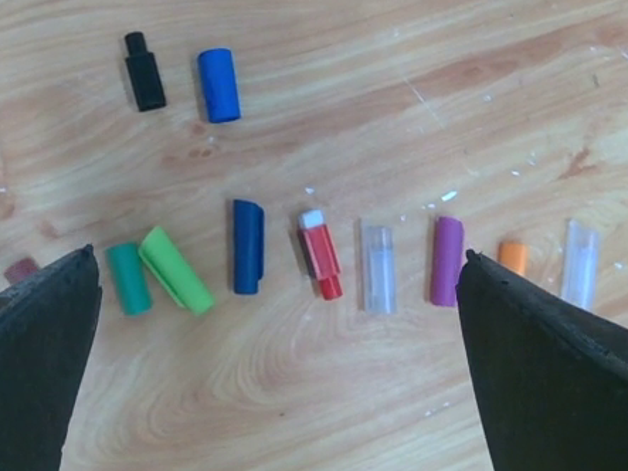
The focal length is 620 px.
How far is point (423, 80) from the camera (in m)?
0.303
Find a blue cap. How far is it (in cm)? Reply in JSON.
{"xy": [220, 82], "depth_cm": 26.8}
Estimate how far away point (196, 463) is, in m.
0.268
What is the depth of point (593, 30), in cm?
32.4
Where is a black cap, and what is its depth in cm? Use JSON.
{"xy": [143, 73], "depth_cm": 26.5}
